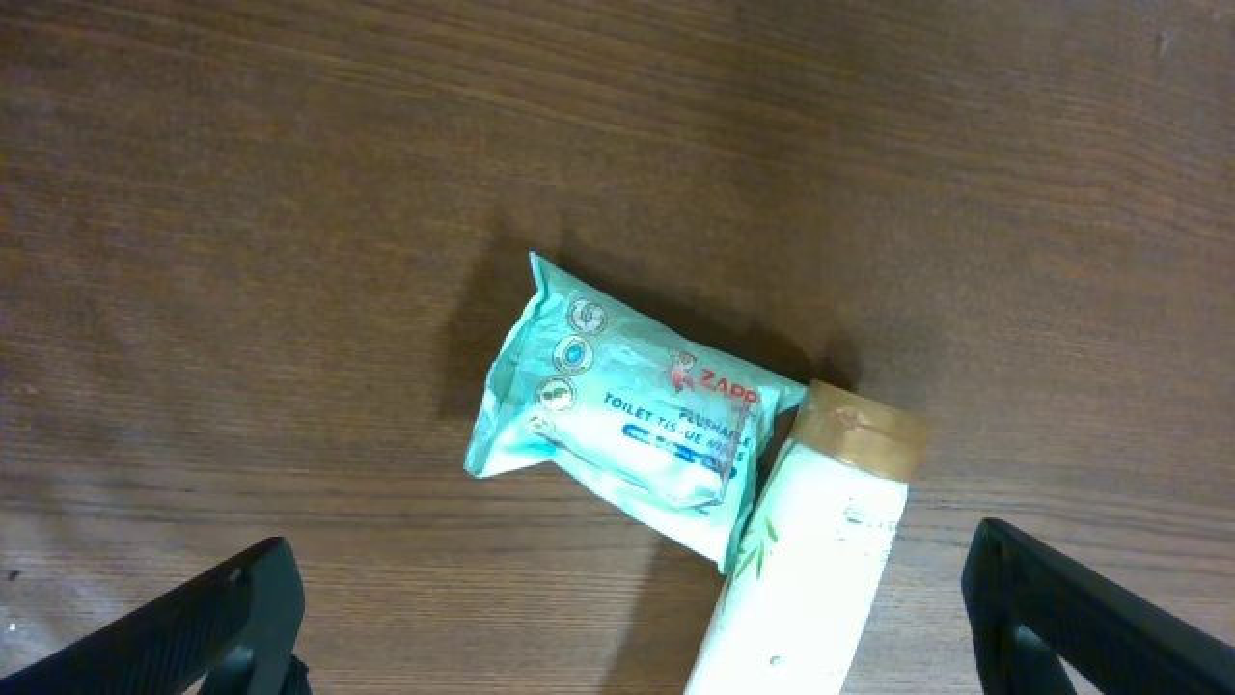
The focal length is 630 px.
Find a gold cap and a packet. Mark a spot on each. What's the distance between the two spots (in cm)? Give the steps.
Gold cap: at (877, 437), depth ≈ 23.1 cm
Packet: at (620, 402), depth ≈ 22.0 cm
Offset across the image ≈ 9.6 cm
Depth offset = 23.1 − 22.0 = 1.1 cm
Straight-line distance = √(offset across the image² + depth offset²) = √(9.6² + 1.1²) = 9.7 cm
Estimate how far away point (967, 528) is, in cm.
29.7
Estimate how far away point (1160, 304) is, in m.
0.31
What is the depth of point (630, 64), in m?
0.24
